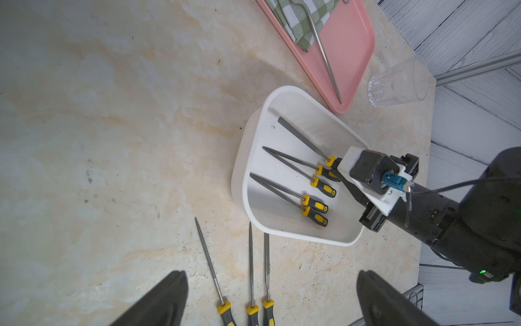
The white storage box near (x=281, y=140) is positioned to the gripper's right.
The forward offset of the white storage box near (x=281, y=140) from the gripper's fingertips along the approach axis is 209 millimeters.
